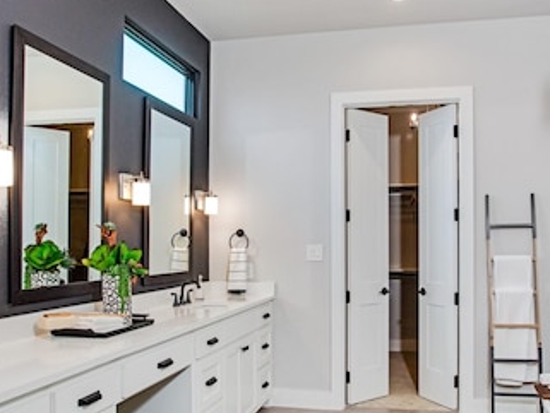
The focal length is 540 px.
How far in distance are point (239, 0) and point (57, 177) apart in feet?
6.37

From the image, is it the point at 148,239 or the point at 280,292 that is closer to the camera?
the point at 148,239

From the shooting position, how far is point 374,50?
14.0 feet

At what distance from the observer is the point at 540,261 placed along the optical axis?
12.6 ft

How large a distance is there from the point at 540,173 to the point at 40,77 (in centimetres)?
332

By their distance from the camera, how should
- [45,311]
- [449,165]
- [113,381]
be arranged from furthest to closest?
[449,165] > [45,311] > [113,381]

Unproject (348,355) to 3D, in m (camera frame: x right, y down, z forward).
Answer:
(0.60, 1.20, 4.22)

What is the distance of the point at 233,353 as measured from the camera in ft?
11.0

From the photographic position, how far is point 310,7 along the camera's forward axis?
3931 mm

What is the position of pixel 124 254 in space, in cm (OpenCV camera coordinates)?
(-74, 24, 270)

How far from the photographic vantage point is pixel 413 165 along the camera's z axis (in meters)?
6.26

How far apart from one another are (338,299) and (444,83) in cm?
185

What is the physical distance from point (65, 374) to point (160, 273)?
1.82 metres

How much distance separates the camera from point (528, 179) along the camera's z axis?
3.90 meters

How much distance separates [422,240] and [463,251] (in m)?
0.48

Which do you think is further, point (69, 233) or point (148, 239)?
point (148, 239)

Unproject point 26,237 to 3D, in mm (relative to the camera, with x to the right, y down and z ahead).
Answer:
(-1074, 140, 2392)

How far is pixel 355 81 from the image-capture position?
169 inches

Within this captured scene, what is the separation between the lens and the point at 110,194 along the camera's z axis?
3.05 meters

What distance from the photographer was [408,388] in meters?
4.67

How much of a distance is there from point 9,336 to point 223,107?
275cm

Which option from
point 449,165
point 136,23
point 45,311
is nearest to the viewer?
point 45,311

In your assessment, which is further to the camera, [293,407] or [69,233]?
[293,407]
